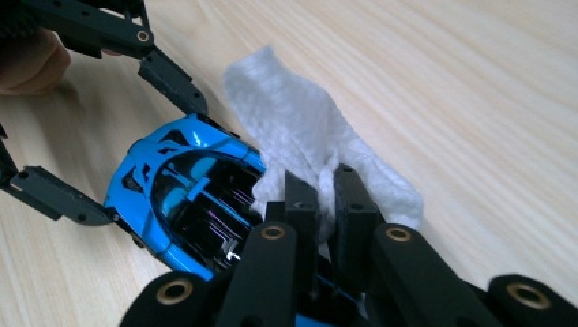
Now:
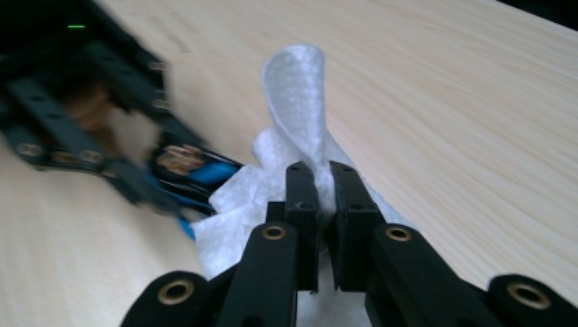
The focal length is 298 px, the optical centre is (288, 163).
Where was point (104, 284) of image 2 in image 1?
[110, 259]
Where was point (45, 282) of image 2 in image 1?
[50, 257]
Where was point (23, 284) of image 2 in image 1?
[28, 258]
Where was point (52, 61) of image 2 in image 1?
moved
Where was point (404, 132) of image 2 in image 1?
[463, 70]
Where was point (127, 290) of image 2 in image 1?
[135, 267]
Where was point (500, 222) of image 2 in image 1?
out of view
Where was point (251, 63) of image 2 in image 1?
out of view
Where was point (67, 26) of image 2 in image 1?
moved
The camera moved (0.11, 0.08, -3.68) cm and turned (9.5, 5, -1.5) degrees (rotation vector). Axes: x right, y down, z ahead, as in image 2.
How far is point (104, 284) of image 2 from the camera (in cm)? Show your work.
Same point in image 1: (110, 259)
Lens distortion: small
Without the rotation = (110, 259) rotated by (-9.5, -5, 1.5) degrees = (54, 320)
Disparity in x = 54 - 104 = -50 px
Pixels from centre = 54 - 288 = -234 px
Depth = (focal length × move right - pixels from centre × move ahead) / disparity = (298 × 0.11 - (-234) × (-3.68)) / (-50) = (32.78 - 861.12) / (-50) = -828.34 / (-50) = 16.6 cm
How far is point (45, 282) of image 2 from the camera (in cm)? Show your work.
Same point in image 1: (50, 257)
Lens distortion: small
Without the rotation = (50, 257) rotated by (-9.5, -5, 1.5) degrees = (-20, 318)
Disparity in x = -20 - 45 = -65 px
Pixels from centre = -20 - 288 = -308 px
Depth = (focal length × move right - pixels from centre × move ahead) / disparity = (298 × 0.11 - (-308) × (-3.68)) / (-65) = (32.78 - 1133.44) / (-65) = -1100.66 / (-65) = 16.9 cm
